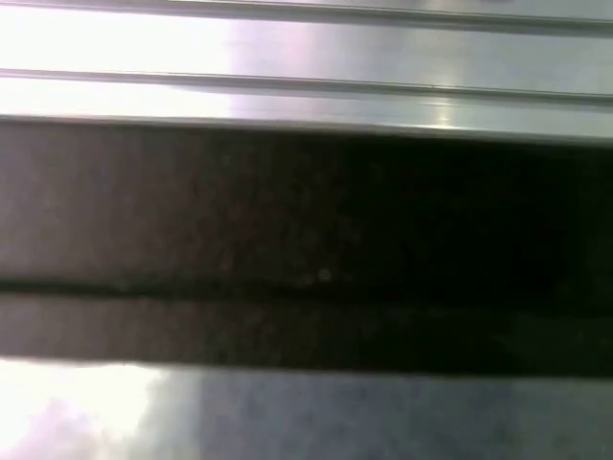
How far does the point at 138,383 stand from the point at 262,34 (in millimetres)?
177

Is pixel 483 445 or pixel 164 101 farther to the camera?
pixel 164 101

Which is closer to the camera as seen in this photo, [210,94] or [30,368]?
[30,368]

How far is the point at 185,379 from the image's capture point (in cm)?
16.0

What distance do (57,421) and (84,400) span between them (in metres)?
0.015

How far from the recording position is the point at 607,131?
0.200m

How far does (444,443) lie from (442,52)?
0.624 ft

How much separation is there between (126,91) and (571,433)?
0.268m

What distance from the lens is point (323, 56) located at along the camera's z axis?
0.196 meters

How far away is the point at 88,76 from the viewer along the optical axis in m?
0.195

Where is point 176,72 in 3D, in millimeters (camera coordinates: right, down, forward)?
(-66, -84, 196)

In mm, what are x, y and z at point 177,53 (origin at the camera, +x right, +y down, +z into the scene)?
(-66, -93, 195)

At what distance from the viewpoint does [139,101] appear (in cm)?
19.7

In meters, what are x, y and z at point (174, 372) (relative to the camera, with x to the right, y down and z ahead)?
(-0.055, 0.058, 0.160)

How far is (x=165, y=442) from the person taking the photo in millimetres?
161

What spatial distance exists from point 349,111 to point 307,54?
36mm

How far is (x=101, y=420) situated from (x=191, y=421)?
0.039 metres

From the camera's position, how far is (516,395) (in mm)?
166

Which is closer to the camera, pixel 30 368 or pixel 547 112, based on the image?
pixel 30 368

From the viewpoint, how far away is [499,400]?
0.166m

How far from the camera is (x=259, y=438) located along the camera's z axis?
0.521 feet
